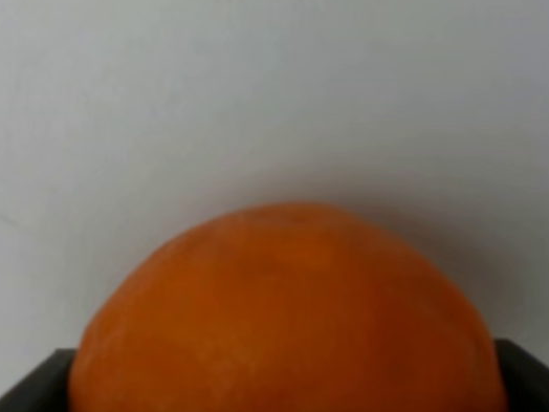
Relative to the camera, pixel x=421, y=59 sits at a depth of 11.9 cm.
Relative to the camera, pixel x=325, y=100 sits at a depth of 12.2 cm.
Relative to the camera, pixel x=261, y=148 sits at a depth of 12.4 cm.
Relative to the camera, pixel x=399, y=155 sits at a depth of 12.4 cm.
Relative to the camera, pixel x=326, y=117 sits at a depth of 12.2 cm.
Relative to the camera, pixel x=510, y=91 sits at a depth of 12.0 cm.
